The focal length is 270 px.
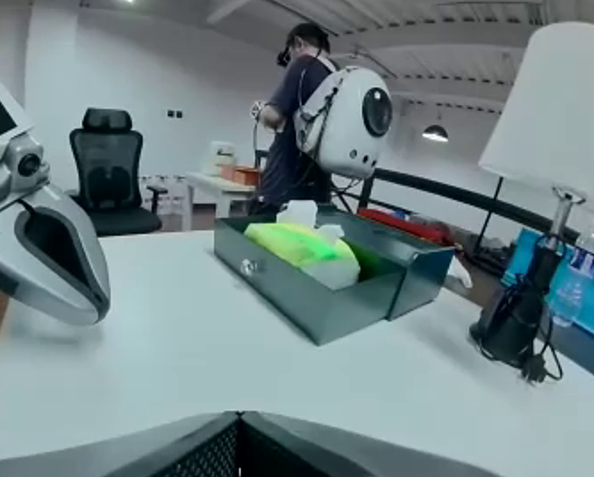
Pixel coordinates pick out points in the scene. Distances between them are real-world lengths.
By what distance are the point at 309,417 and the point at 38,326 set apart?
0.250 metres

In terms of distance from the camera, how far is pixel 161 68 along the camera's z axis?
318.3cm

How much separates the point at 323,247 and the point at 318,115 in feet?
2.498

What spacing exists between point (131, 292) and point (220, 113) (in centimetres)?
412.0

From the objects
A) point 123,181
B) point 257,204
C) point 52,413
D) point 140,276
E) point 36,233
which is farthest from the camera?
point 123,181

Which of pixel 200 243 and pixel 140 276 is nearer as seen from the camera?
pixel 140 276

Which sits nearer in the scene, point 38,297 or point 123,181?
point 38,297

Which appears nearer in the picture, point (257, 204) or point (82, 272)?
point (82, 272)

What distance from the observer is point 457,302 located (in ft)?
1.406

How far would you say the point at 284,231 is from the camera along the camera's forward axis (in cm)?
32.9

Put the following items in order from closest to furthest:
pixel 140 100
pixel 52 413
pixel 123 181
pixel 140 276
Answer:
pixel 52 413 → pixel 140 276 → pixel 123 181 → pixel 140 100

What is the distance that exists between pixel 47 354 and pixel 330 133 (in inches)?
37.37

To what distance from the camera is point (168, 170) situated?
137.14 inches

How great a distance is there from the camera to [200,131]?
12.007 ft

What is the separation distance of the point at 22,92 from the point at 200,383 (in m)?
4.260

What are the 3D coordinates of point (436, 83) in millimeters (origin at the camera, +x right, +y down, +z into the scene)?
(2529, -2773, 4515)

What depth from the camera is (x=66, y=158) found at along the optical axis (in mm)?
2649

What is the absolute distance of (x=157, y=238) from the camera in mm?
423

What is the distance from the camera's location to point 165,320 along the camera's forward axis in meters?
0.226

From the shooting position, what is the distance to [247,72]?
12.774 feet

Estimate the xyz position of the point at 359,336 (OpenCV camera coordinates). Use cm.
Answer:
(6.8, 10.1, 27.4)

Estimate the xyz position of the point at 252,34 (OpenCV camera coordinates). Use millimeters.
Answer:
(-530, -3092, 3663)

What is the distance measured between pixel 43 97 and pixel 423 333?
427.8cm
